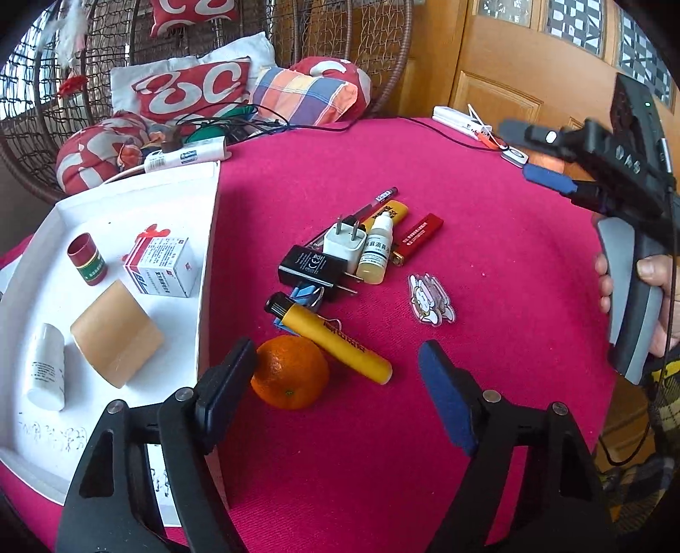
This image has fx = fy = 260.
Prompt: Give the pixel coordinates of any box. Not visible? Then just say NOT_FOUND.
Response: <162, 266>

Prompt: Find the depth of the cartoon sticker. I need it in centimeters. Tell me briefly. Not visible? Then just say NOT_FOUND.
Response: Estimated at 16.3 cm.

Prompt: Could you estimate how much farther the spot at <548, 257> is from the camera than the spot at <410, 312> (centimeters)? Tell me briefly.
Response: Depth difference is 6.0 cm.

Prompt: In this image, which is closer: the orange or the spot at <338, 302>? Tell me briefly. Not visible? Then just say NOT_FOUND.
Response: I'd say the orange.

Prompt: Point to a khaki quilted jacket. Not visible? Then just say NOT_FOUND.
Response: NOT_FOUND

